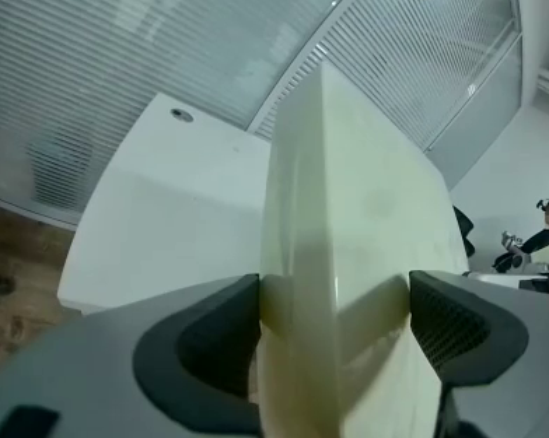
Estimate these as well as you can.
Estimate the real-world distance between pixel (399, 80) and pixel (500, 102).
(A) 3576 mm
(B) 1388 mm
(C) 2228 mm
B
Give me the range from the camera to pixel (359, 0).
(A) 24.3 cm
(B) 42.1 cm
B
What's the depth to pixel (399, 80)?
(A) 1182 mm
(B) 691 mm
B
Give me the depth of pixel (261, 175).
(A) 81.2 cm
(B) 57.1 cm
B
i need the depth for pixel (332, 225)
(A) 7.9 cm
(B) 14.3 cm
A
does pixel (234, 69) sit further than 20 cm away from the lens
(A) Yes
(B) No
A
